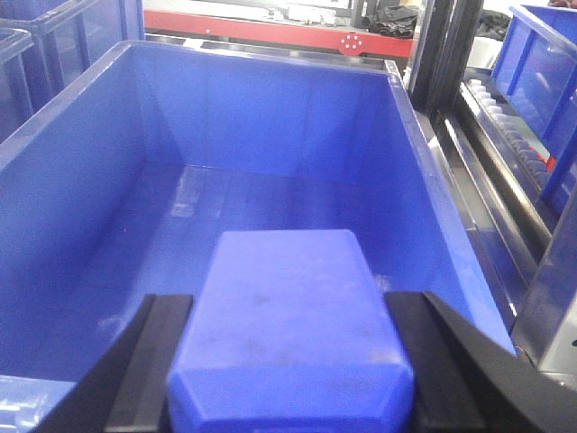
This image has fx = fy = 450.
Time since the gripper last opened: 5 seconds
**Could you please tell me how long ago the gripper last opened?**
The gripper last opened 5 seconds ago.

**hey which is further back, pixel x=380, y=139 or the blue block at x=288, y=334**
pixel x=380, y=139

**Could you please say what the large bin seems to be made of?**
It seems to be made of smooth plastic.

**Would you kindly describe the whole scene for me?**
Dark gripper fingers hold a light blue block at the bottom of the view, in front of a large, empty blue bin. Parts of other blue containers are visible to the left and right, with metal rails running alongside on the right. A red strip stretches across the background behind the bin.

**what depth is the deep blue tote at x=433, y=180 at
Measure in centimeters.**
37.7cm

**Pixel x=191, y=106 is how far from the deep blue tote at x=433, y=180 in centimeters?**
35.7cm

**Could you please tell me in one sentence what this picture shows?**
A gripper with dark fingers is holding a light blue block over an empty, open blue bin.

